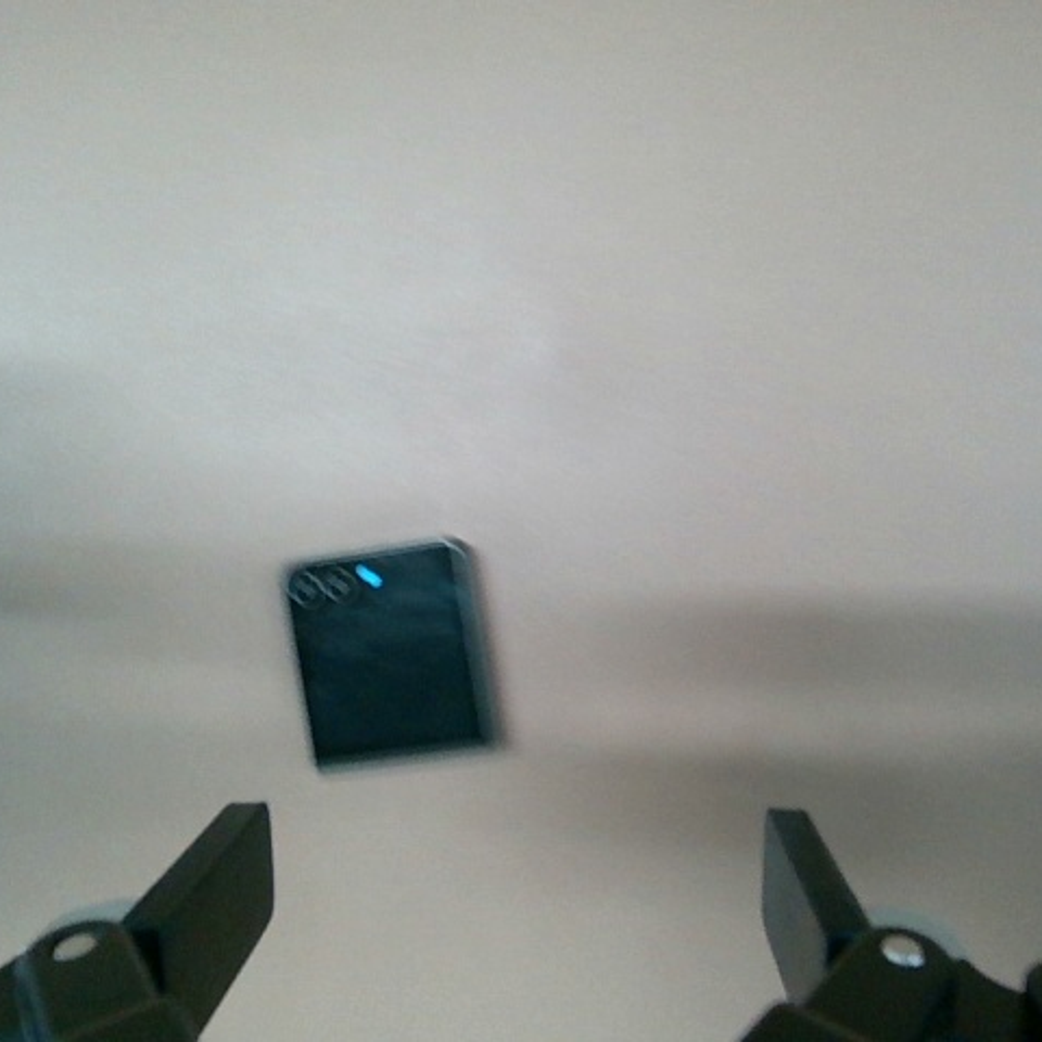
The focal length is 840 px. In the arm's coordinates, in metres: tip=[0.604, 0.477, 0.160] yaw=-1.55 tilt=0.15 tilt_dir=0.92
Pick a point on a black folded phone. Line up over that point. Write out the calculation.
Black folded phone: at (398, 661)
Where the gripper would land: (599, 667)
Gap right in the picture ≈ -0.081 m
Gap up in the picture ≈ 0.002 m
Picture right, in the arm's axes = (cos(yaw), sin(yaw)) = (cos(-1.55), sin(-1.55)) = (0.021, -1.000)
Picture up, in the arm's axes = (-sin(yaw), cos(yaw)) = (1.000, 0.021)
Move = gap right × picture right + gap up × picture up = -0.081 × (0.021, -1.000) + 0.002 × (1.000, 0.021) = (0.000, 0.081) m
Goal = tip + move = (0.604, 0.477) + (0.000, 0.081) = (0.604, 0.558) m
Distance to move = √(0.000² + 0.081²) = 0.081 m
Lined up to begin with (within 0.02 m)? 0.081 ≥ 0.02, so no
